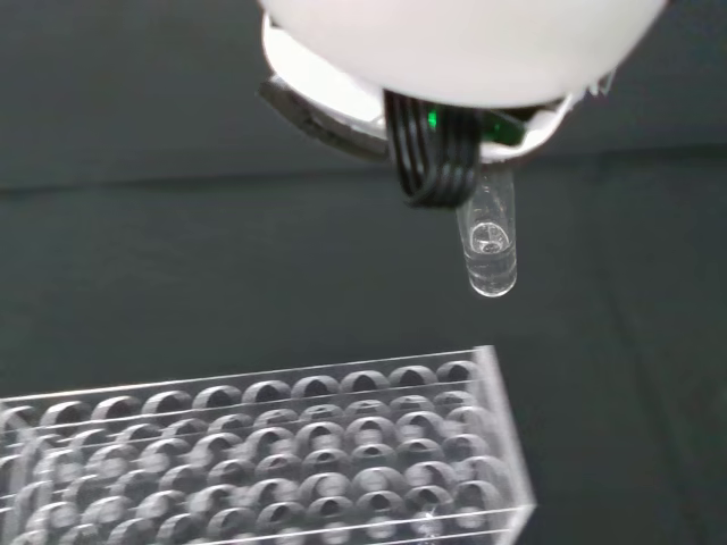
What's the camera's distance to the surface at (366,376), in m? 0.416
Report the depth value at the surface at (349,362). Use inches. 16.6
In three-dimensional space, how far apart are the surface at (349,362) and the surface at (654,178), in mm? 266
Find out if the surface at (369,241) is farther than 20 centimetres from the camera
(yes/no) Yes
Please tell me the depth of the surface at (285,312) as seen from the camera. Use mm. 448
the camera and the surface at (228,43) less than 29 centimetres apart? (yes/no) No
